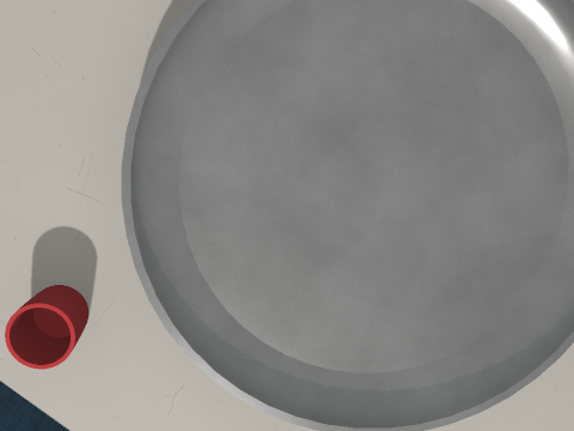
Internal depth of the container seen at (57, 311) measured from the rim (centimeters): 3 centimetres
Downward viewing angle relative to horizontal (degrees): 79 degrees
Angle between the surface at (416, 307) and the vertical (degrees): 90 degrees
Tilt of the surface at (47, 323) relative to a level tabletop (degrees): 1 degree
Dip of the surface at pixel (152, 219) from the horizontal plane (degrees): 34 degrees
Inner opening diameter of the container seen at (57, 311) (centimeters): 3 centimetres
